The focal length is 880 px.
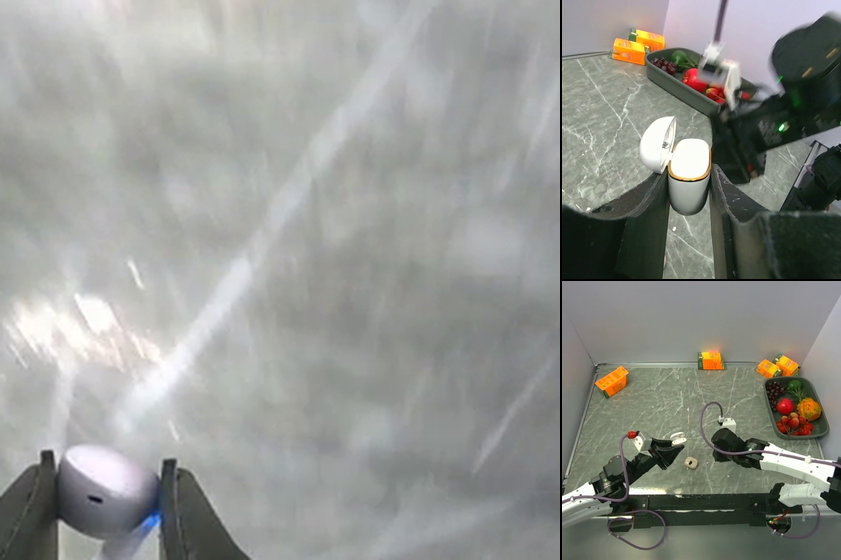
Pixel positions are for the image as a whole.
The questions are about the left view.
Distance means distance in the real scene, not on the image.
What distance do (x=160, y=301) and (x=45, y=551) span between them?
0.14 meters

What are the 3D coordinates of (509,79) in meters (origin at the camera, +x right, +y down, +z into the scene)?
(0.052, -0.046, 0.220)

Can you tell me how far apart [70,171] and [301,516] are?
111mm

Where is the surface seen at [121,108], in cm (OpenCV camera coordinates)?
(-4.1, -4.4, 22.7)

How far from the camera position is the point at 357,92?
0.730 feet

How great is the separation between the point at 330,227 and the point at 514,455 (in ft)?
0.24

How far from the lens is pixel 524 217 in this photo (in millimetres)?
223

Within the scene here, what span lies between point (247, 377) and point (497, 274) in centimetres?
6.7

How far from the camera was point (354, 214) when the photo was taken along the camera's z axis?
22.6cm

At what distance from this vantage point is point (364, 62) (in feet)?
0.73

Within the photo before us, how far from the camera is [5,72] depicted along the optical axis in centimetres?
22.8

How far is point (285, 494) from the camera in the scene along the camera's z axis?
0.24 metres

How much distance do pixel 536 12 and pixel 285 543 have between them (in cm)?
14.4

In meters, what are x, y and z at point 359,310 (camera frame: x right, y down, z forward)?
(0.019, 0.008, 0.229)

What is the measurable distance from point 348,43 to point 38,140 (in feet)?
0.27

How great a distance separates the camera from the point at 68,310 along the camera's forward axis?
23.5 centimetres

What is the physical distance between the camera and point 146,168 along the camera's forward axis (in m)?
0.23

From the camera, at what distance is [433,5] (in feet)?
0.72
